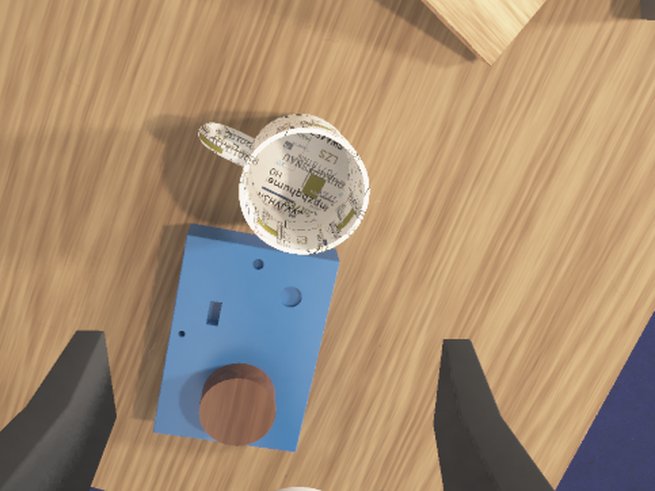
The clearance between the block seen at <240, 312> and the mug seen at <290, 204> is 17 mm.
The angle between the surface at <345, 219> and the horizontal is 88°.
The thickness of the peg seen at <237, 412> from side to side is 49 mm.
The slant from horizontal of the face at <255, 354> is 0°.
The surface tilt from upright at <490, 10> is 64°.
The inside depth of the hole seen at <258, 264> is 4 mm.
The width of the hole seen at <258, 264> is 7 mm.
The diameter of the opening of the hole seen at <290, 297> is 15 mm.
